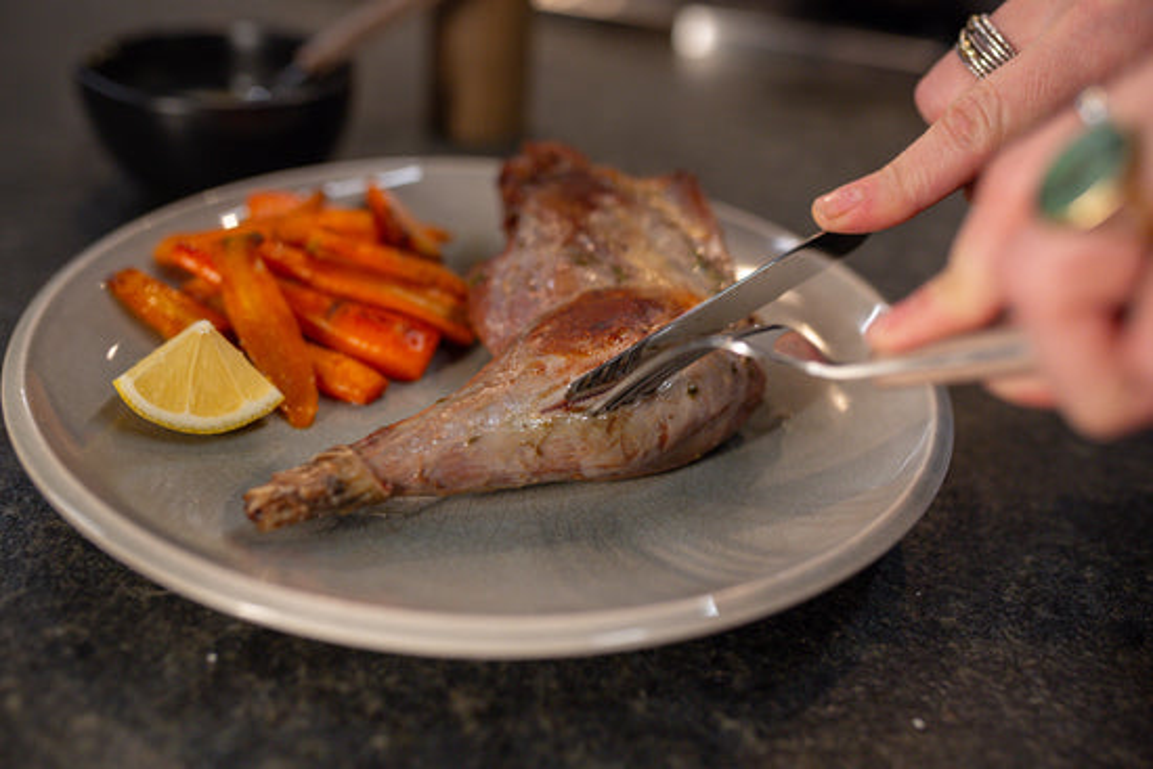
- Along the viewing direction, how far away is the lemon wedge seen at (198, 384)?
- Looks like 16.2 inches.
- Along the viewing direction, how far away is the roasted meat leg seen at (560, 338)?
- Looks like 16.3 inches.
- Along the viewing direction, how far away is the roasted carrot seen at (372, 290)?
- Looks like 18.8 inches.
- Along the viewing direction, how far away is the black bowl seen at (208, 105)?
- Looks like 20.9 inches.
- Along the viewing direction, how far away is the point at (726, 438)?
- Looks like 16.8 inches.
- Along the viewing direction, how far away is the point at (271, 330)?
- Looks like 17.7 inches.
